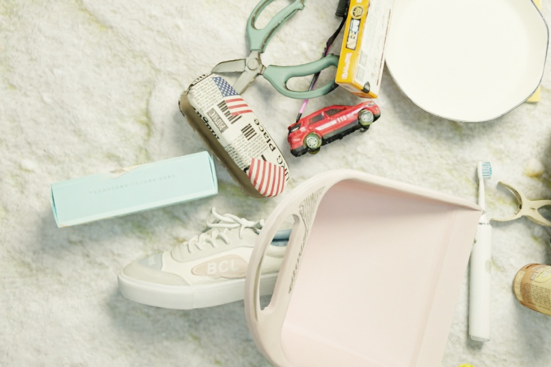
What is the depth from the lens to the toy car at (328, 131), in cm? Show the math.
Opposite edges: (288, 143), (377, 105)
Actual span across the line of sight ~ 11.8 cm
Apparent span = sqrt((377 - 288)**2 + (143 - 105)**2) = 97 px
Focal length ~ 630 px
Depth = focal length * actual span / apparent span = 630 * 11.8 / 97 = 76.6 cm
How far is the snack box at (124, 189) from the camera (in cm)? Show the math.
Opposite edges: (52, 207), (216, 172)
Actual span across the line of sight ~ 19.0 cm
Apparent span = sqrt((216 - 52)**2 + (207 - 172)**2) = 168 px
Depth = focal length * actual span / apparent span = 630 * 19.0 / 168 = 71.2 cm
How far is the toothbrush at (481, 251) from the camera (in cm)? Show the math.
Opposite edges: (482, 161), (478, 341)
Actual span across the line of sight ~ 22.5 cm
Apparent span = sqrt((482 - 478)**2 + (341 - 161)**2) = 180 px
Depth = focal length * actual span / apparent span = 630 * 22.5 / 180 = 78.8 cm
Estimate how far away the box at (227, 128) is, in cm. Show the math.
Opposite edges: (192, 82), (281, 192)
Actual span across the line of sight ~ 16.2 cm
Apparent span = sqrt((281 - 192)**2 + (192 - 82)**2) = 141 px
Depth = focal length * actual span / apparent span = 630 * 16.2 / 141 = 72.4 cm
